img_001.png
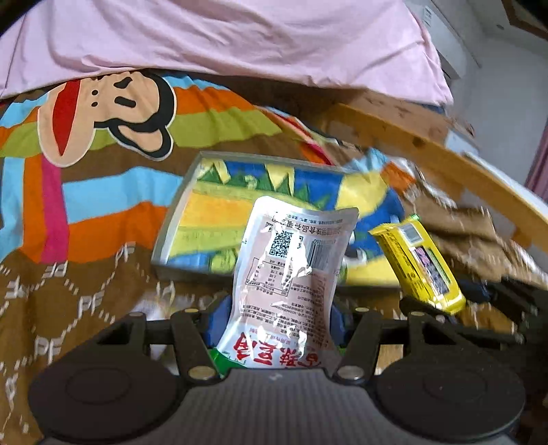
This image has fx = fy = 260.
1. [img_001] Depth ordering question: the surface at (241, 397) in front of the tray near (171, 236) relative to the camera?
Yep.
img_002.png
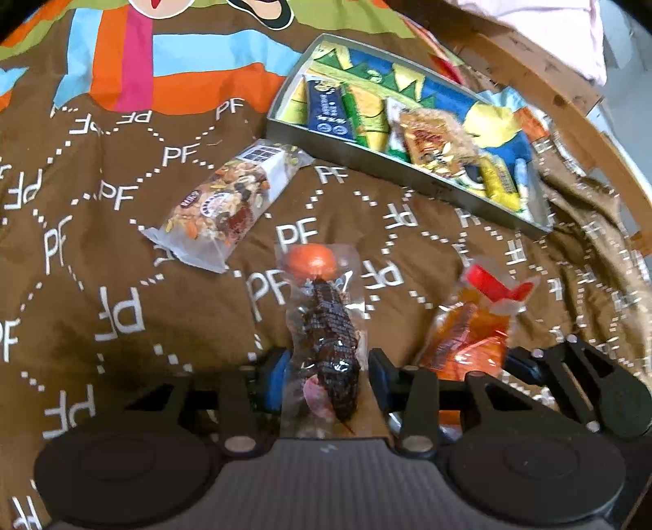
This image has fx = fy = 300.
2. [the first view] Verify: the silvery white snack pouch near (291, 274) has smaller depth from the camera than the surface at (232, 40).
Yep.
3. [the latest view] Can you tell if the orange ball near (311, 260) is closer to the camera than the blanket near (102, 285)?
Nope.
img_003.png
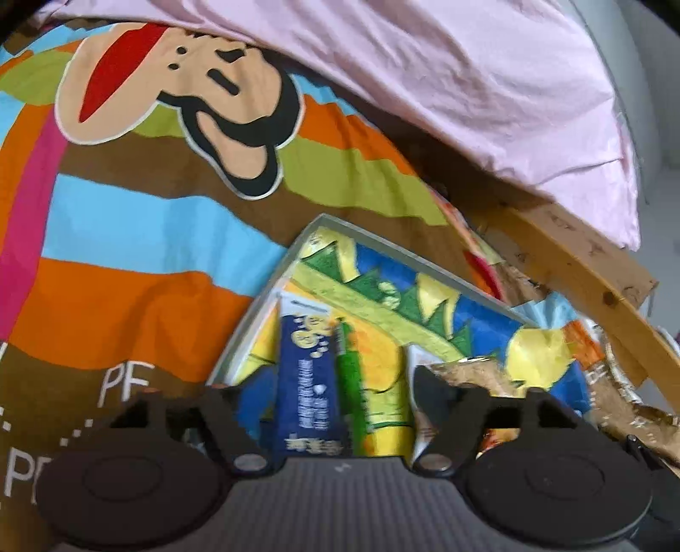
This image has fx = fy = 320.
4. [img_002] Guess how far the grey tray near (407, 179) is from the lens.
Roughly 28.1 cm.
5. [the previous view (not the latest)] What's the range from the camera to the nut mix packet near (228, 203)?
It's 16.9 cm away.
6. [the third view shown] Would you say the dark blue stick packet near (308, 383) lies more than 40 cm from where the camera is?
Nope.
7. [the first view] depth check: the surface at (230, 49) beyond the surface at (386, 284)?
Yep.
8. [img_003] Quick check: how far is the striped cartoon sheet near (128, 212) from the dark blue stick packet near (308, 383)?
17.1 cm
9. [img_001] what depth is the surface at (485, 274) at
27.0 cm from the camera.
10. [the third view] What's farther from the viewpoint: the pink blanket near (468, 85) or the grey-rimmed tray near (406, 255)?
Probably the pink blanket.
